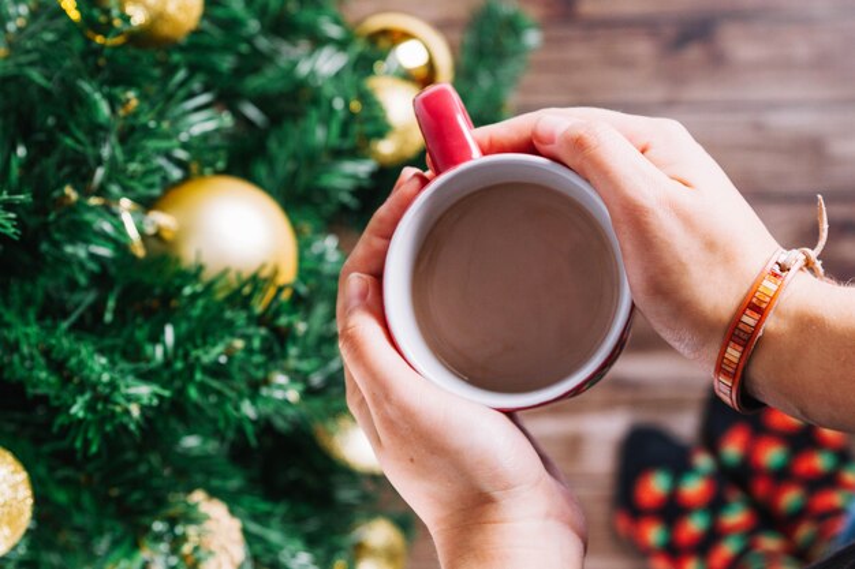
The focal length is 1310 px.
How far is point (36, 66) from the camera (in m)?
0.511
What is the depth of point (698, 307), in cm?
47.1
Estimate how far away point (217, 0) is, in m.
0.573
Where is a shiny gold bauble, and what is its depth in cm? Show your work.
Pixel: (227, 229)
Edges: (156, 202), (297, 255)
Apparent size = √((297 - 156)² + (255 - 202)²) = 151 px
Physical size ≈ 6.1 cm
Distance from the camera = focal length · physical size / apparent size = 1310 · 6.1 / 151 = 52.9 cm
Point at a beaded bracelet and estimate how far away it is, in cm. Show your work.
Pixel: (760, 314)
Edges: (719, 396), (820, 197)
Apparent size = √((820 - 719)² + (396 - 197)²) = 223 px
Physical size ≈ 8.0 cm
Distance from the camera = focal length · physical size / apparent size = 1310 · 8.0 / 223 = 47.0 cm
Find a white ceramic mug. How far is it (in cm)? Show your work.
Pixel: (444, 195)
Edges: (430, 86), (537, 405)
Apparent size = √((537 - 430)² + (405 - 86)²) = 336 px
Physical size ≈ 12.2 cm
Distance from the camera = focal length · physical size / apparent size = 1310 · 12.2 / 336 = 47.6 cm
